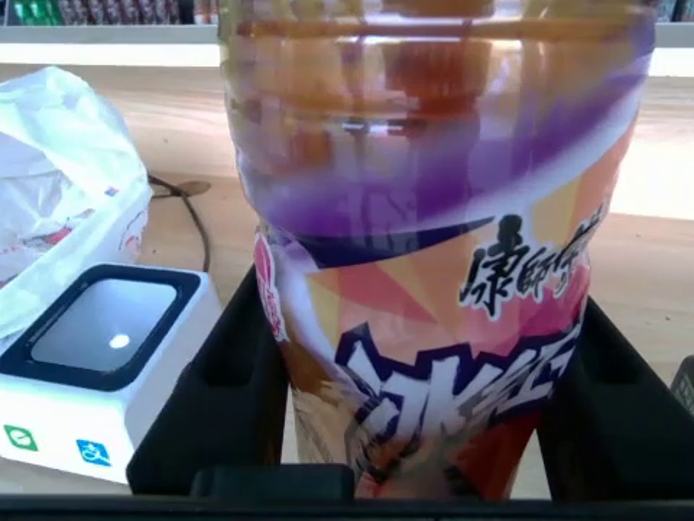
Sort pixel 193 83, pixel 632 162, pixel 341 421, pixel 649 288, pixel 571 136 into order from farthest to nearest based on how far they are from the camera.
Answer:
pixel 193 83 → pixel 632 162 → pixel 649 288 → pixel 341 421 → pixel 571 136

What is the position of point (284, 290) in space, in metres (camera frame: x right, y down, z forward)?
(-0.010, 0.005, 0.078)

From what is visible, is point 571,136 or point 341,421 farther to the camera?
point 341,421

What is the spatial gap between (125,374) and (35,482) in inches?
3.47

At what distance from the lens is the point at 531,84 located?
0.180ft

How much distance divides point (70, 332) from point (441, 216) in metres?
0.28

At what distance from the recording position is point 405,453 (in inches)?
3.24

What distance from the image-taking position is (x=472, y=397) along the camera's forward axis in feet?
0.25

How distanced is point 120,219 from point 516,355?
0.37 meters

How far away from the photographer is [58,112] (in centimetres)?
41.7

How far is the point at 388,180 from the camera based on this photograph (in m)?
0.06

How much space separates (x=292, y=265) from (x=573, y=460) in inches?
2.25

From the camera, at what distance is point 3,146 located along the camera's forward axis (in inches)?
19.10

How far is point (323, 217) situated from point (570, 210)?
35 millimetres

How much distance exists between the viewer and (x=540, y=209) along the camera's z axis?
0.06 meters

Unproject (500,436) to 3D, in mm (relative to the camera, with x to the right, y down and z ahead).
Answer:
(28, 32, 83)

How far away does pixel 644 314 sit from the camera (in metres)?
0.35

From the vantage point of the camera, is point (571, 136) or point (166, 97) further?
point (166, 97)

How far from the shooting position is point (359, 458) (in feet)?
0.28

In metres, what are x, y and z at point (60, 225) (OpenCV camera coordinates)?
(-0.319, -0.039, 0.537)

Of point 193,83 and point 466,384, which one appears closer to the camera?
point 466,384

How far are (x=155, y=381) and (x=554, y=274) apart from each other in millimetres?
232

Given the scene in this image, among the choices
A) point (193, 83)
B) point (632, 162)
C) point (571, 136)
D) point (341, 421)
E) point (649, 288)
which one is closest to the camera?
point (571, 136)
